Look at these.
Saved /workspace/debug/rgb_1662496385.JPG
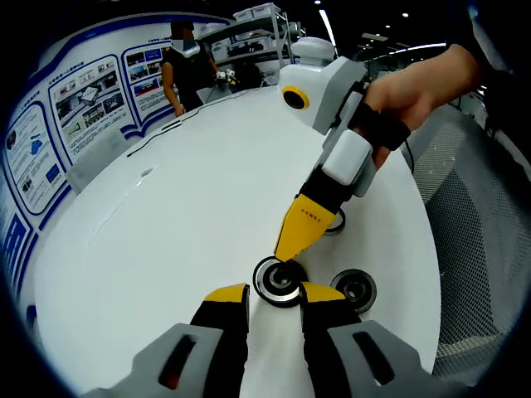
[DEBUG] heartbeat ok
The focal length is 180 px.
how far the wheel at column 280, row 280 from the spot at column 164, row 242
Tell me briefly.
I get 6.6 in.

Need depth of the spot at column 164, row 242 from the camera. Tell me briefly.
It's 8.0 in away.

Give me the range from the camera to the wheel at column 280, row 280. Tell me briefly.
I'd say 5.3 in.

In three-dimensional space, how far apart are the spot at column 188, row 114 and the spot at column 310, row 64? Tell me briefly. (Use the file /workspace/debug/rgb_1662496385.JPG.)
approx 43.1 in

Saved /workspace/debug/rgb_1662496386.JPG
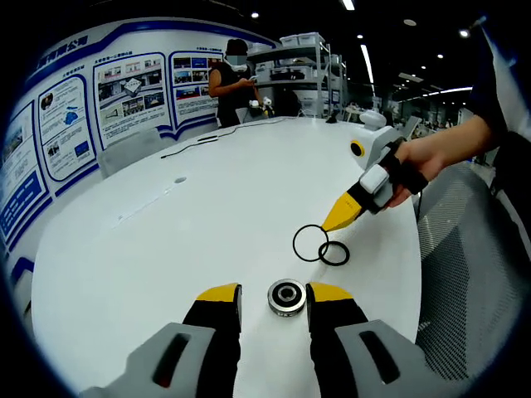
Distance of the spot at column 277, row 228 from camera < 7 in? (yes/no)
no

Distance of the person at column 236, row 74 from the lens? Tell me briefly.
Around 51.1 in.

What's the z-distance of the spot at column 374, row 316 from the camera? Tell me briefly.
Depth: 5.6 in.

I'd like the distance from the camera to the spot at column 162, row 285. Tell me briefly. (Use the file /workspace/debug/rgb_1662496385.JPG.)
Around 6.2 in.

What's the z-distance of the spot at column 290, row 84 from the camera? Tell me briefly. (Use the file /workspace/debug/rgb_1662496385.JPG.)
Roughly 4.9 in.

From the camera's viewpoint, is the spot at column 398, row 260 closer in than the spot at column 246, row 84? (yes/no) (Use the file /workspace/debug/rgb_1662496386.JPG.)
yes

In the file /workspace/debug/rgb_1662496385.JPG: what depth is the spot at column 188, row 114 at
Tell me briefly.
I'd say 36.9 in.

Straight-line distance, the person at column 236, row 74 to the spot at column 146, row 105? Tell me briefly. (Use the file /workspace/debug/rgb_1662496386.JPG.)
Roughly 44.7 in.

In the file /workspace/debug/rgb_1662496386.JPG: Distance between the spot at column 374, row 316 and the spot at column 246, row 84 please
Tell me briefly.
About 64.7 in.

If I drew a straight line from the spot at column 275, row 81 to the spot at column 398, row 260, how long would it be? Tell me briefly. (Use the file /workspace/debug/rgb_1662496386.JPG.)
I get 102.9 in.

